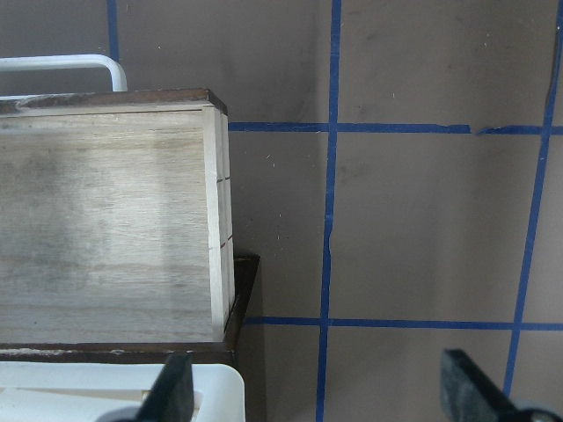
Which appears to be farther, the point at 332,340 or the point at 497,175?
the point at 332,340

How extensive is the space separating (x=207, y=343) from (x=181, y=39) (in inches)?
12.78

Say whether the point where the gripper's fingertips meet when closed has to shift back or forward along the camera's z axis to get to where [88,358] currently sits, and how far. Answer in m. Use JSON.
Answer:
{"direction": "forward", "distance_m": 0.138}

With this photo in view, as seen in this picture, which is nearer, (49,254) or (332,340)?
(49,254)

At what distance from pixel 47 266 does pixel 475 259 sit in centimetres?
46.0

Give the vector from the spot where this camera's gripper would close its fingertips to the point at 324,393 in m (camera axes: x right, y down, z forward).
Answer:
(0.042, 0.178, 0.372)

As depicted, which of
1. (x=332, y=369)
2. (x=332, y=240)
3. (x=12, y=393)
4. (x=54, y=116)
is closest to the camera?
(x=12, y=393)

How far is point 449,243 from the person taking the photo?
0.486 m

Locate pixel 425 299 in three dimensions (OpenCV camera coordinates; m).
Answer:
(0.175, 0.106, 0.501)

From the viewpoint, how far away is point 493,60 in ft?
1.444

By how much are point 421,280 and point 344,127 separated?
20.8cm

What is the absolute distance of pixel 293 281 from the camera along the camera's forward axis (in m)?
0.502

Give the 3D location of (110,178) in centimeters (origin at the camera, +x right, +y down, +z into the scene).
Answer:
(-15.3, -3.0, 36.2)

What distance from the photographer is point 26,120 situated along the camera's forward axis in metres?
0.319

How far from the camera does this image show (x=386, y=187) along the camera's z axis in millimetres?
474

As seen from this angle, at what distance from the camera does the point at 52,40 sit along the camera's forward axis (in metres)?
0.451

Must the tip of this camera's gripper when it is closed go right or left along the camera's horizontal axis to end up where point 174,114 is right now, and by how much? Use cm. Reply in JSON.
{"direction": "left", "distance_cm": 9.6}

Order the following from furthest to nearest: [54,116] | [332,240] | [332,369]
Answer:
1. [332,369]
2. [332,240]
3. [54,116]

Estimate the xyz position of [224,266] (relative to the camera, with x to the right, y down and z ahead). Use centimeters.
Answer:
(-4.7, 4.4, 33.4)

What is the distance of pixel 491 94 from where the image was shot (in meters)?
0.448

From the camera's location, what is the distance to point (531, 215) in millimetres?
476

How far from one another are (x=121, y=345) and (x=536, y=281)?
46.6 cm

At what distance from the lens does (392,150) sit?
1.523 feet

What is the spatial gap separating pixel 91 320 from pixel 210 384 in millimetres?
163

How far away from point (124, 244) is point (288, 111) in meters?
0.226

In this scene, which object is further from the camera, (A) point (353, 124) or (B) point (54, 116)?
(A) point (353, 124)

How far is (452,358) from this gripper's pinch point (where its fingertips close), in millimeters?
51
